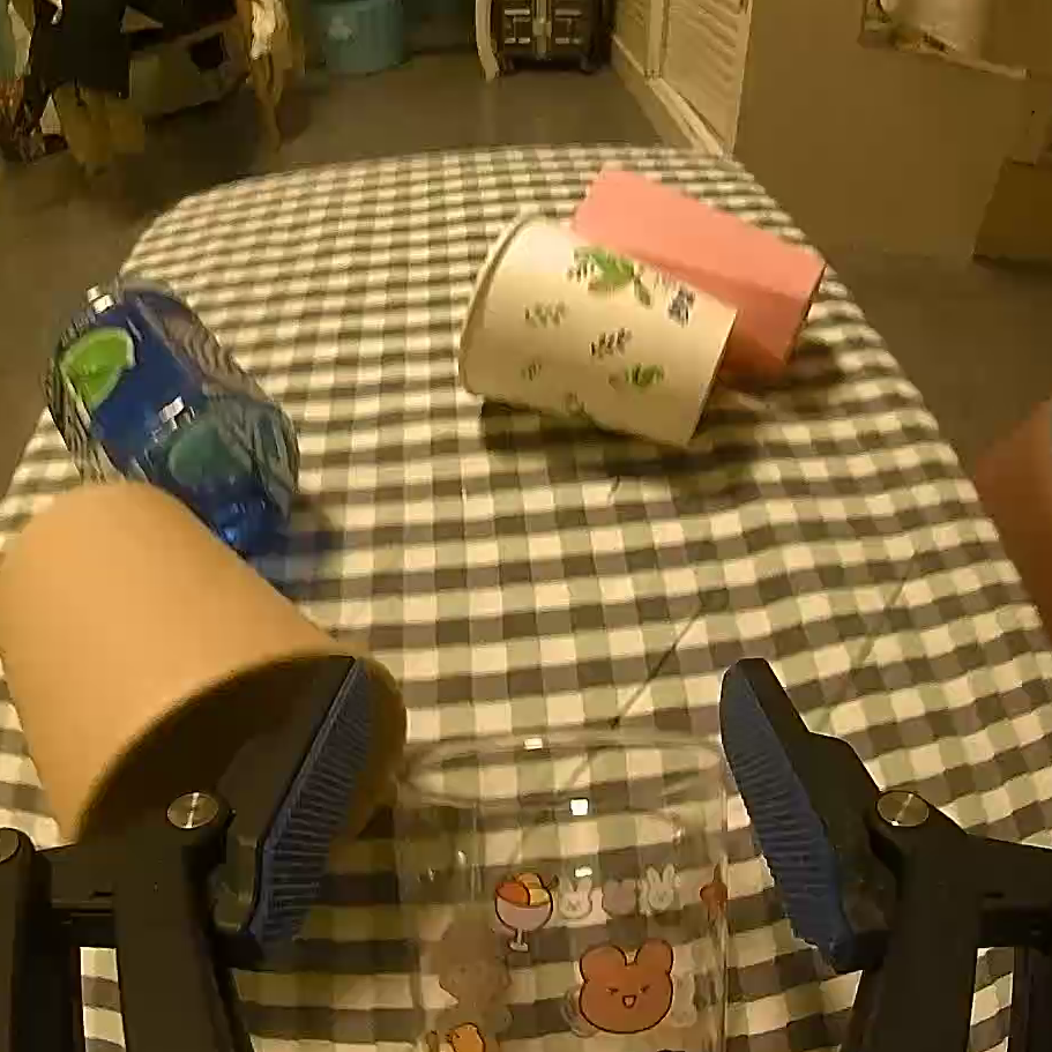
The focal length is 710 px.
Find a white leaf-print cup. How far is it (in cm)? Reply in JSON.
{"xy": [572, 327], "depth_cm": 22.0}
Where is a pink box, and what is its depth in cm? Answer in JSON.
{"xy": [656, 223], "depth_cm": 25.3}
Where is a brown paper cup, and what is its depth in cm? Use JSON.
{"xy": [142, 646], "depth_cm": 11.3}
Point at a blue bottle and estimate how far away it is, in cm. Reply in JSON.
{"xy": [149, 401], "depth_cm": 18.4}
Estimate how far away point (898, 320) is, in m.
1.156
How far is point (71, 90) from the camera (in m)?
1.306
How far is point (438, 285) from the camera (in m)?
0.326
